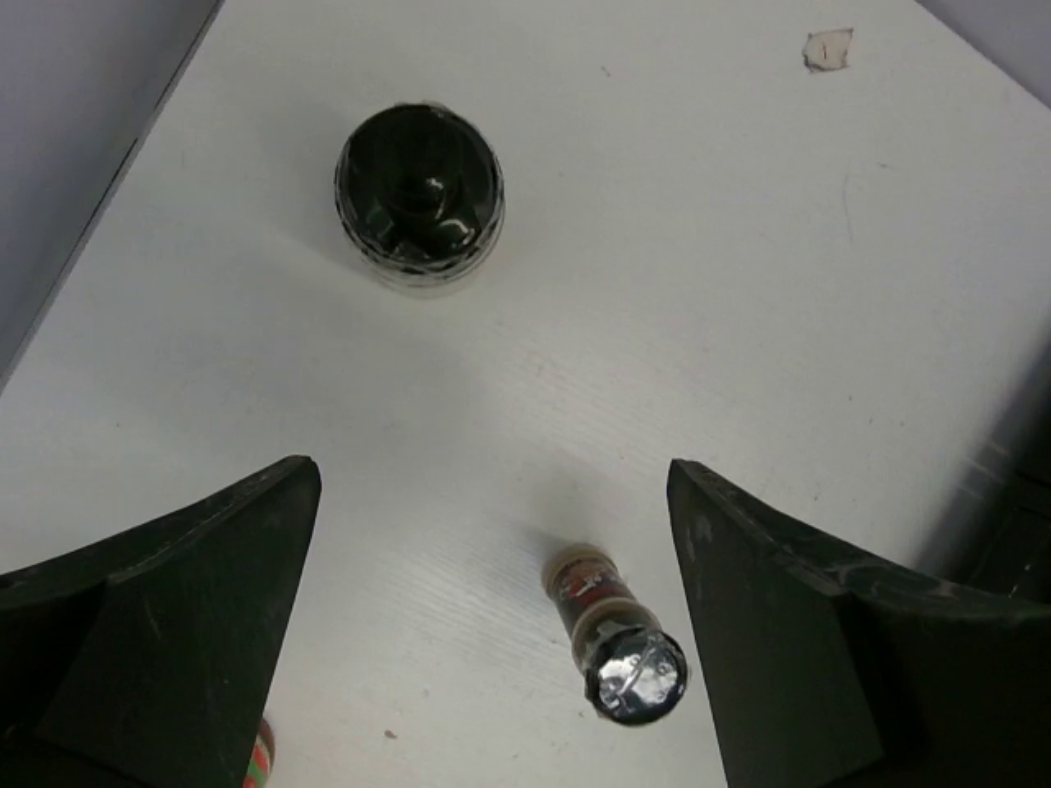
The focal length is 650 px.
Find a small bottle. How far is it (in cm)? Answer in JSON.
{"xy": [633, 665], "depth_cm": 25.0}
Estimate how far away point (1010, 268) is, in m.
0.372
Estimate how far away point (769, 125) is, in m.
0.344
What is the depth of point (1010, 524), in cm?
34.9
